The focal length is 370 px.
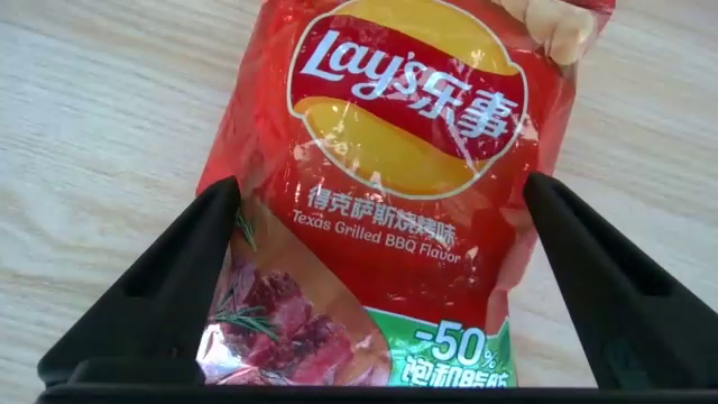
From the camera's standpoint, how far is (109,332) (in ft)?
0.215

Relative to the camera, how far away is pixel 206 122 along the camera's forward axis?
0.199 meters

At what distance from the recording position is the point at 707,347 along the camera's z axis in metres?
0.064

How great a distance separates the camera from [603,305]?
0.271ft

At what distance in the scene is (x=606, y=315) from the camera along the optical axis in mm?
81

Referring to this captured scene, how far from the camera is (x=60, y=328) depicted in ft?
0.577
